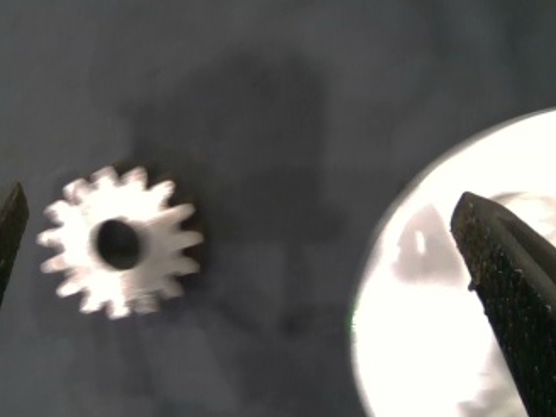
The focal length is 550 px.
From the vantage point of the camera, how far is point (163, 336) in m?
0.18

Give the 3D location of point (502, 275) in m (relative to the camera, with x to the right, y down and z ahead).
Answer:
(0.042, 0.013, 0.110)

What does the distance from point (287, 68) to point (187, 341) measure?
92mm

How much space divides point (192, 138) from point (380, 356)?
0.09 metres

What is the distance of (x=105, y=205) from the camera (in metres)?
0.14

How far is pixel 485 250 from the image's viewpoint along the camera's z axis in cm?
11.7

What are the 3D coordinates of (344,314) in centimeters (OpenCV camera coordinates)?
(2.1, 3.4, 18.2)

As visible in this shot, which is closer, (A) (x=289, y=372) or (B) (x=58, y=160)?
(B) (x=58, y=160)

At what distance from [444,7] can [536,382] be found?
0.11 metres

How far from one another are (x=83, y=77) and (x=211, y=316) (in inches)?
3.33

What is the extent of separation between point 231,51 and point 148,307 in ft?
0.26

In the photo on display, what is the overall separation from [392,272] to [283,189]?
42 millimetres

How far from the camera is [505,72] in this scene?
17.6 centimetres

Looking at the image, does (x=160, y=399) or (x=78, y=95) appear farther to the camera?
(x=160, y=399)

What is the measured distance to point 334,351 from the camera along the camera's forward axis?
0.605 feet

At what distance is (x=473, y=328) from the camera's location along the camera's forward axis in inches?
7.12

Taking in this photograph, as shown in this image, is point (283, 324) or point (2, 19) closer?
point (2, 19)

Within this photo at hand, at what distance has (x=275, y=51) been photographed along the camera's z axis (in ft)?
0.54

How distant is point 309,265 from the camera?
7.01 inches

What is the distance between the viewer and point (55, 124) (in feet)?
0.52

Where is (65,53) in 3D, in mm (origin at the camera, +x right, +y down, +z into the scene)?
(-63, -46, 156)
